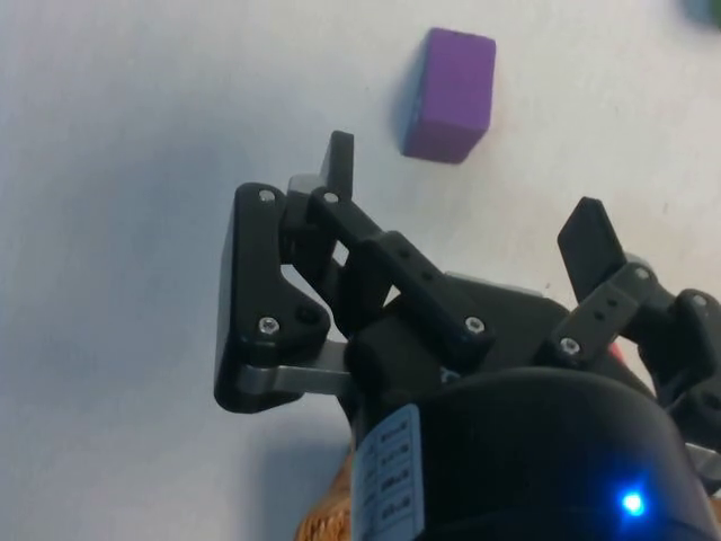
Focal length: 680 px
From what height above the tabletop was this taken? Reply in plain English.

The camera is at 31.0 cm.

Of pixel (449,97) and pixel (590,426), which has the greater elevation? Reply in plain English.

Pixel (590,426) is higher.

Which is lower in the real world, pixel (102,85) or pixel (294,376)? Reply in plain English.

It's pixel (102,85).

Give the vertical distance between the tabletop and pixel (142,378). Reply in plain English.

It's 0.0 cm up.

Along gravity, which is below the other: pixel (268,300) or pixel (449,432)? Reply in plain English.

It's pixel (268,300).

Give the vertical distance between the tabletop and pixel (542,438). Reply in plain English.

Its height is 23.3 cm.

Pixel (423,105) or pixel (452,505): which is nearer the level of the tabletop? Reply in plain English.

It's pixel (423,105).

